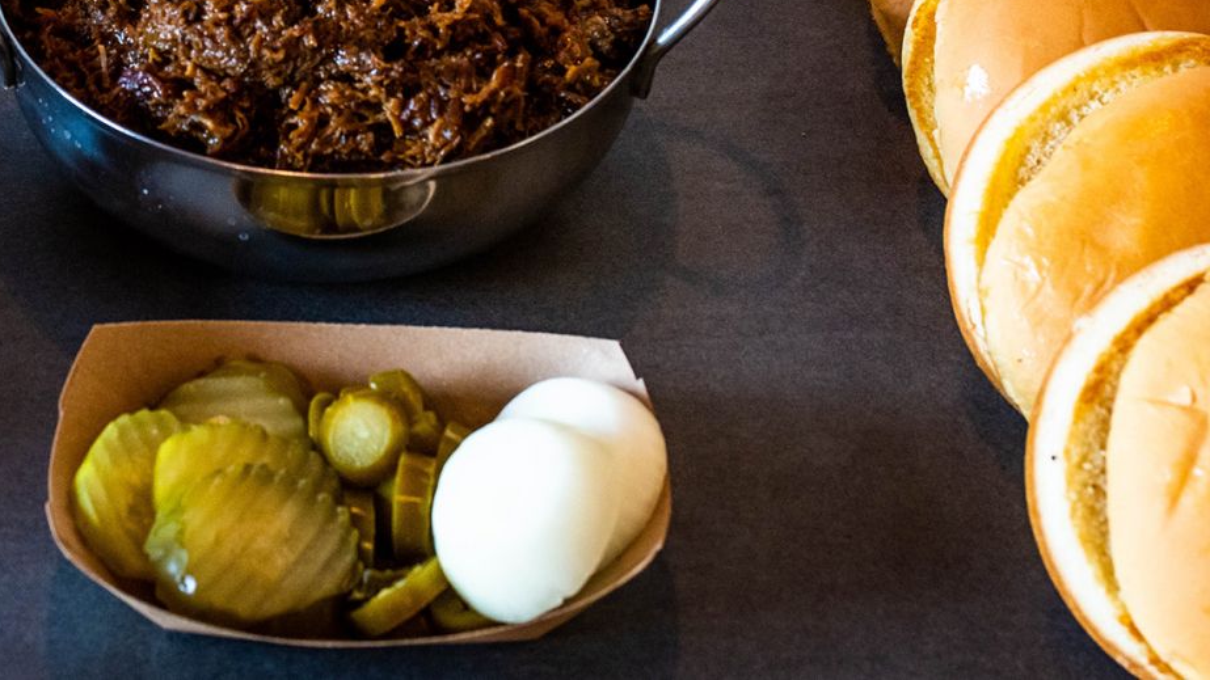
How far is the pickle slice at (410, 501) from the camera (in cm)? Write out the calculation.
Opposite edges: (411, 452), (403, 561)
True size ≈ 3.4 cm
Size in pixels = sqrt((411 - 403)^2 + (561 - 452)^2) = 109 px
Focal length ≈ 3620 px
Depth = focal length * true size / size in pixels = 3620 * 3.4 / 109 = 112.9 cm
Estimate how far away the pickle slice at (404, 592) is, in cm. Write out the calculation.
Opposite edges: (354, 628), (442, 569)
True size ≈ 3.2 cm
Size in pixels = sqrt((442 - 354)^2 + (628 - 569)^2) = 106 px
Depth = focal length * true size / size in pixels = 3620 * 3.2 / 106 = 109.3 cm
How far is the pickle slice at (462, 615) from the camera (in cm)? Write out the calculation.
Opposite edges: (443, 591), (492, 627)
True size ≈ 1.9 cm
Size in pixels = sqrt((492 - 443)^2 + (627 - 591)^2) = 61 px
Depth = focal length * true size / size in pixels = 3620 * 1.9 / 61 = 112.8 cm
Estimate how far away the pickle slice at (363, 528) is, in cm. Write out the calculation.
Opposite edges: (353, 489), (374, 566)
True size ≈ 2.5 cm
Size in pixels = sqrt((374 - 353)^2 + (566 - 489)^2) = 80 px
Depth = focal length * true size / size in pixels = 3620 * 2.5 / 80 = 113.1 cm
